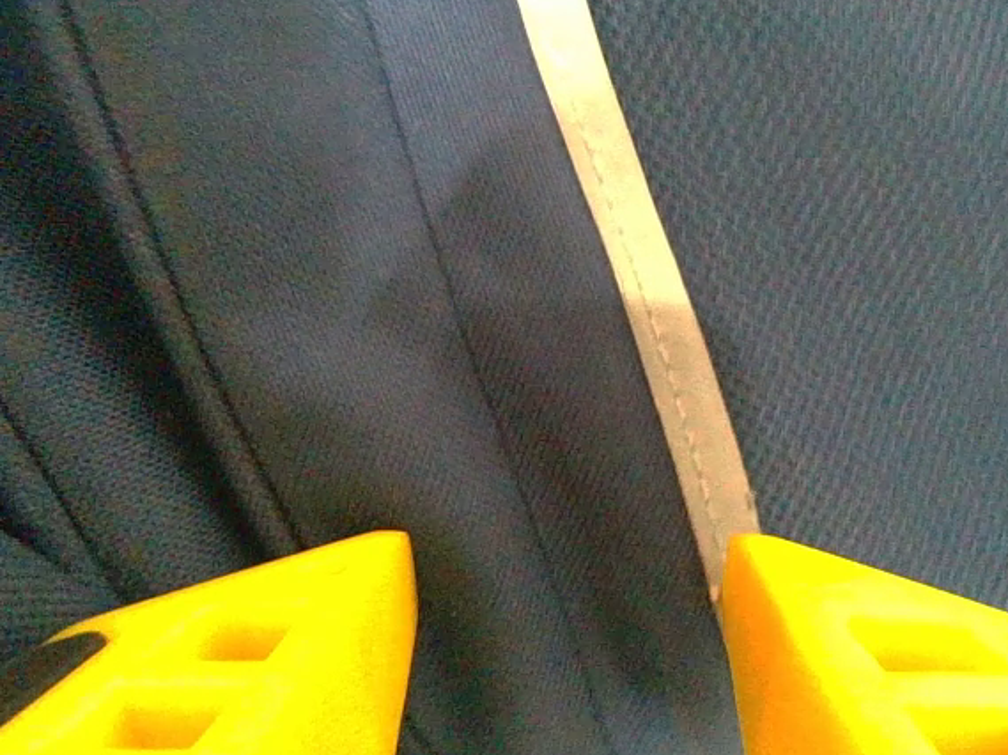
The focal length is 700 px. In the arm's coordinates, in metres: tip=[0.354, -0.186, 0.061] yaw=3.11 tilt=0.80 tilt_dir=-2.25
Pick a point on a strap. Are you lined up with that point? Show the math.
Strap: pixel (608, 165)
Where the gripper would land if it went straight down: (539, 557)
Error right in the image ≈ 0.002 m
Error up in the image ≈ 0.055 m
Image right, in the arm's axes = (cos(yaw), sin(yaw)) = (cos(3.11), sin(3.11)) = (-1.000, 0.032)
Image up, in the arm's axes = (-sin(yaw), cos(yaw)) = (-0.032, -1.000)
Move = error right × image right + error up × image up = 0.002 × (-1.000, 0.032) + 0.055 × (-0.032, -1.000) = (-0.004, -0.055) m
New position = tip + move = (0.354, -0.186) + (-0.004, -0.055) = (0.350, -0.241) m
Length of the move = √((-0.004)² + (-0.055)²) = 0.055 m
Lined up (within 0.02 m)? 0.055 ≥ 0.02, so no
